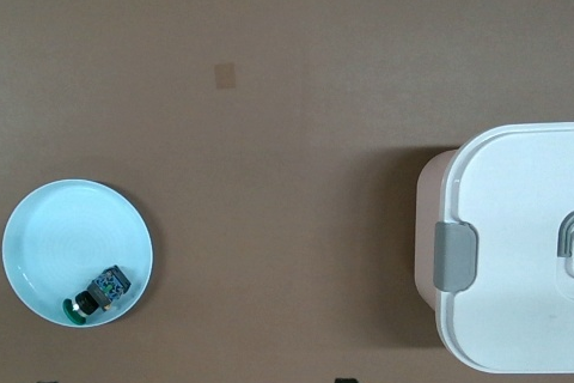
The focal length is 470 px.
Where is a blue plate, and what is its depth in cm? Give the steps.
Position in the image: (75, 229)
Opposite edges: (24, 199), (130, 306)
Span in the image = √((130 − 24)² + (306 − 199)²) = 151 px
Physical span ≈ 18.6 cm
Depth = focal length × physical span ÷ span in the image = 470 × 18.6 ÷ 151 = 57.9 cm
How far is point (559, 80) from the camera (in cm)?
55.1
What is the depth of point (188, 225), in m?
0.58
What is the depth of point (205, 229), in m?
0.58
